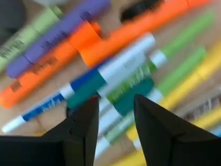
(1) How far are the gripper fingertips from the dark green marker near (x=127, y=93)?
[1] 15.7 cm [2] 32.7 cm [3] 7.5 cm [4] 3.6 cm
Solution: [4] 3.6 cm
